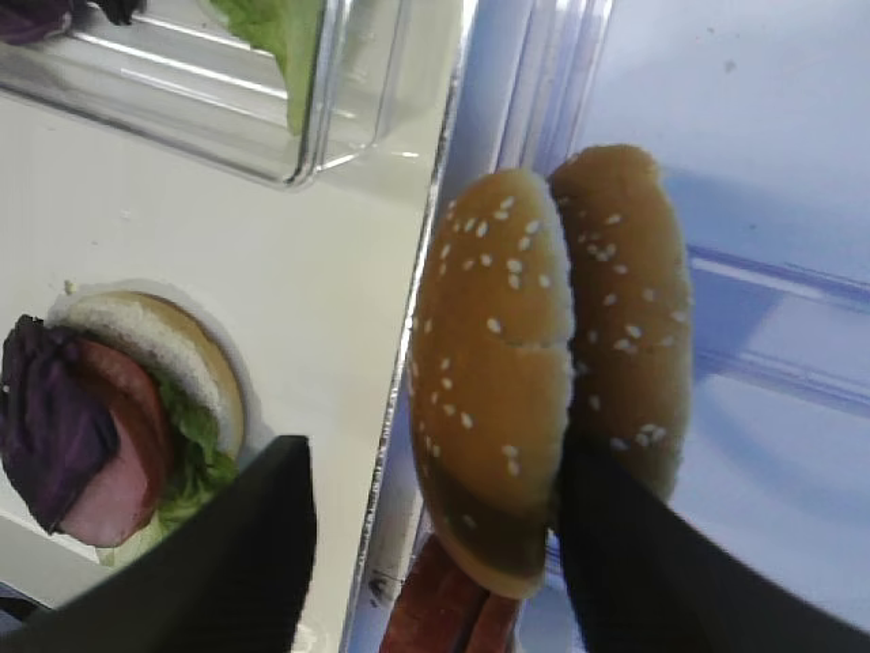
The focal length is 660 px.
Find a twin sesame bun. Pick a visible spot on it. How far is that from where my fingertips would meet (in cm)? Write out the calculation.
Where the fingertips would meet: pixel (437, 489), depth ~ 11.9 cm
Twin sesame bun: pixel (551, 336), depth ~ 10.8 cm
Ahead = object depth - fingertip depth = 10.8 - 11.9 = -1.1 cm
Right of the fingertips ~ 1.8 cm
Down from the fingertips ~ -2.8 cm
Total distance = sqrt(ahead**2 + right**2 + down**2) = sqrt((-1.1)**2 + 1.8**2 + (-2.8)**2) = 3.5 cm
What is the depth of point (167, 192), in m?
0.24
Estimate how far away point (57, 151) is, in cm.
25.4
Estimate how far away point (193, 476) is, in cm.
24.7
